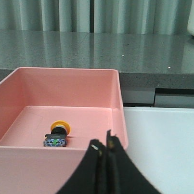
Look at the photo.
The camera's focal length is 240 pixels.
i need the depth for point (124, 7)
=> About 44.0 in.
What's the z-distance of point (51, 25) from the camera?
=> About 46.9 in.
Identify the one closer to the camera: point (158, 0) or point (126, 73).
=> Point (126, 73).
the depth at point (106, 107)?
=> About 23.7 in.
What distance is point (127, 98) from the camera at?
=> About 24.4 in.
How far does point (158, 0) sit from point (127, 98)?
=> About 28.9 in.
